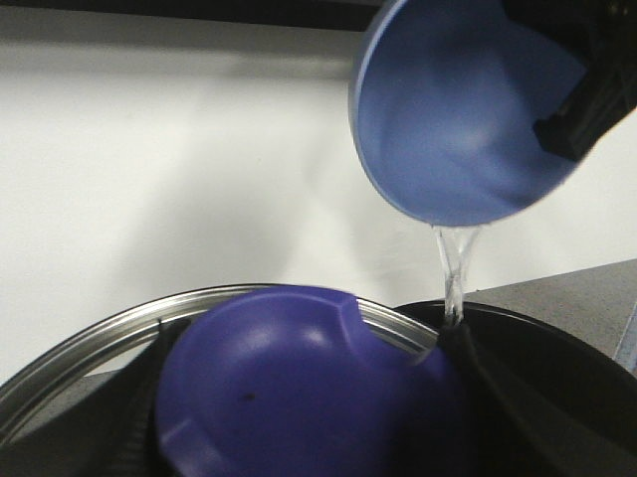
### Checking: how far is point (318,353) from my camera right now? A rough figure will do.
0.11 metres, roughly.

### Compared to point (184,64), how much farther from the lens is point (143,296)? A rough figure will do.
It's 0.07 metres farther away.

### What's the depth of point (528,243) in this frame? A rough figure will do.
0.63 metres from the camera.

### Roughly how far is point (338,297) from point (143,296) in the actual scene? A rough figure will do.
Roughly 0.36 metres in a straight line.

